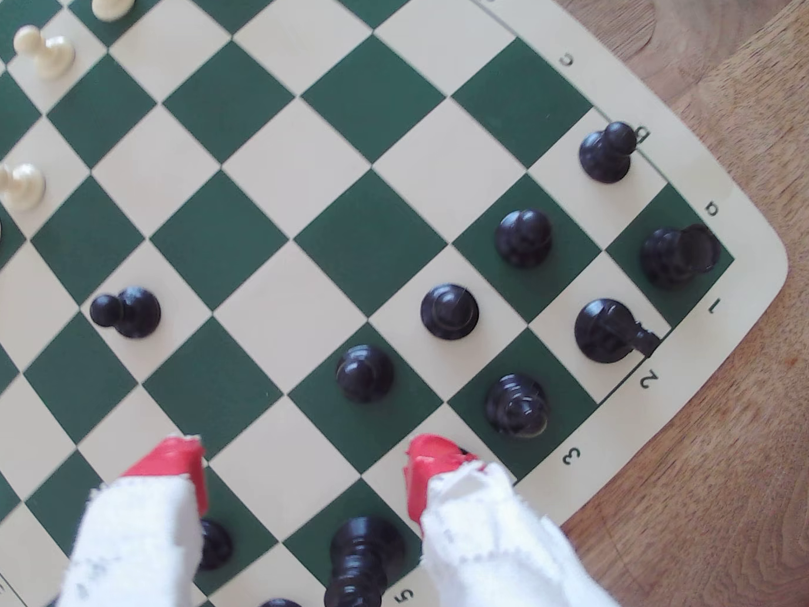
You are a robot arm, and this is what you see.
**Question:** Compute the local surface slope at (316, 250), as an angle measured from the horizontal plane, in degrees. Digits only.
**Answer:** 1

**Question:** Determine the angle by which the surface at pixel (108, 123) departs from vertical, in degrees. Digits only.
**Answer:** 90

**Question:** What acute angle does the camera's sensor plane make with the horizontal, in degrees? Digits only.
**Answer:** 3

